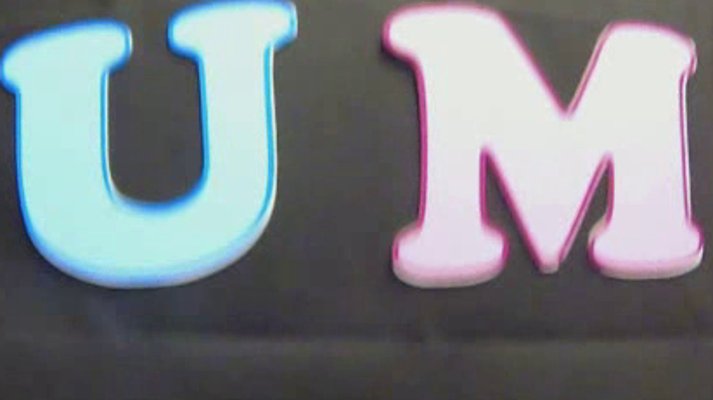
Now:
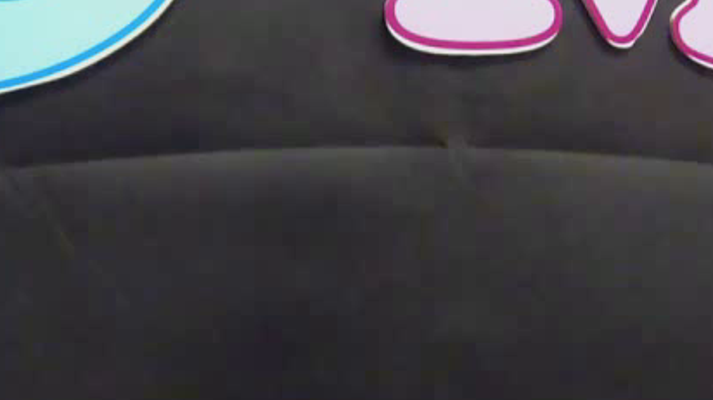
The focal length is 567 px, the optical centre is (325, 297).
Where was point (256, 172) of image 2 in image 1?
[304, 354]
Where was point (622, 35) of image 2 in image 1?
[549, 263]
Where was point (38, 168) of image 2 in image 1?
[152, 337]
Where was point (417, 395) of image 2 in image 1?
out of view
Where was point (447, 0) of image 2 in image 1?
[432, 248]
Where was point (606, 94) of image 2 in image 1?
[540, 299]
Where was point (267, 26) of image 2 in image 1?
[317, 258]
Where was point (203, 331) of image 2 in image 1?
out of view
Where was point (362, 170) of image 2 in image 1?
[373, 355]
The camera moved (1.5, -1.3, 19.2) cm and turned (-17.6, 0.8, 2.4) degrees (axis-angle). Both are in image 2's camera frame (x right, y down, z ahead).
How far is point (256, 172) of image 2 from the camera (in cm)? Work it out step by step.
In image 1: (304, 354)
Lens distortion: too large to triangulate
Depth by eye ≈ 35.8 cm
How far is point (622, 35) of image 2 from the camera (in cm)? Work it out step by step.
In image 1: (549, 263)
Lens distortion: too large to triangulate
Depth by eye ≈ 30.5 cm
